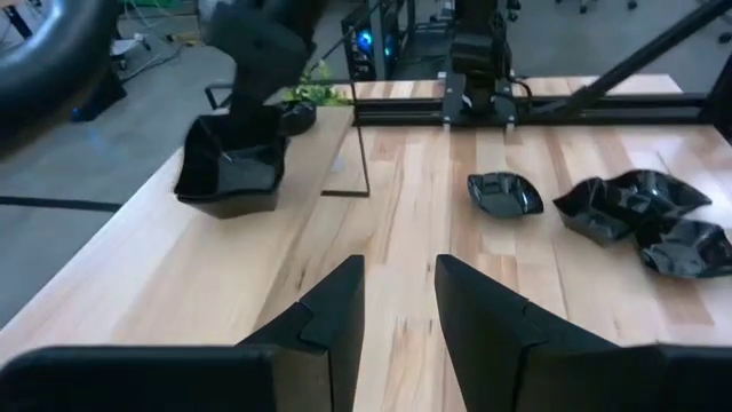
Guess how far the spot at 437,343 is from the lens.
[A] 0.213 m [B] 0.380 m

B

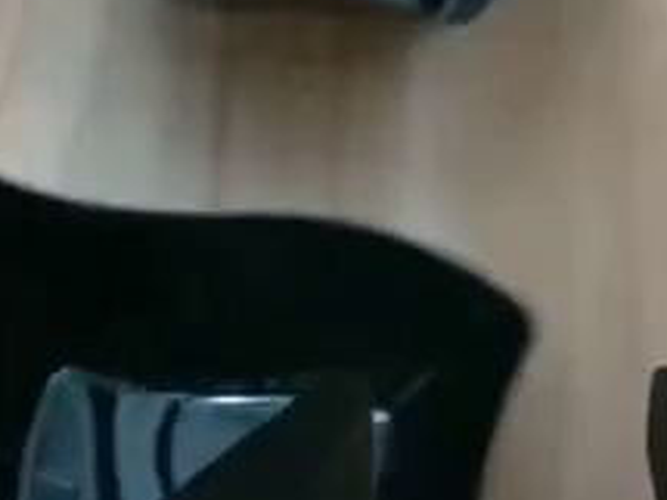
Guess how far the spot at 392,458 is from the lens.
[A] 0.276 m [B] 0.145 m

B

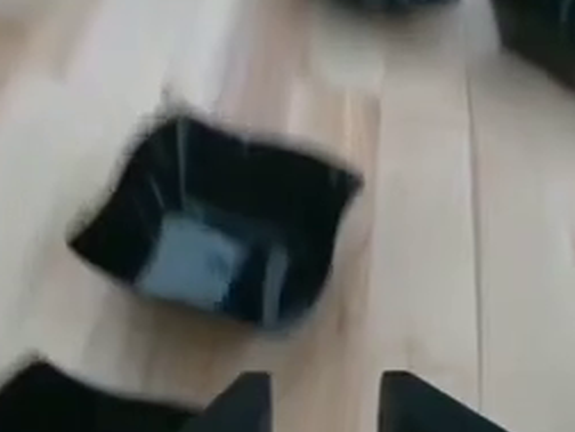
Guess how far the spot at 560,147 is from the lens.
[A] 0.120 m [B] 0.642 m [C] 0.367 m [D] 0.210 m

C

